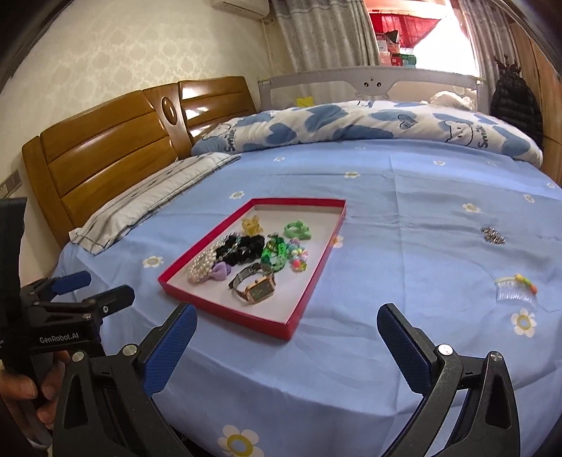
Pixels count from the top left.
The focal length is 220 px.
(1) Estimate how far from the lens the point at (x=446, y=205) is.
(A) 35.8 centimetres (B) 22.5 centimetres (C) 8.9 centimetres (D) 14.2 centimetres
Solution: A
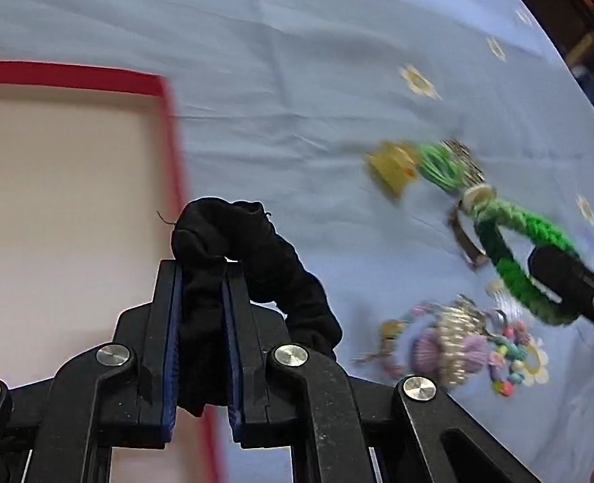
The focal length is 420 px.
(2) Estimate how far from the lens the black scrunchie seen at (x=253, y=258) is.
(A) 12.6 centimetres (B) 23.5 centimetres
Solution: A
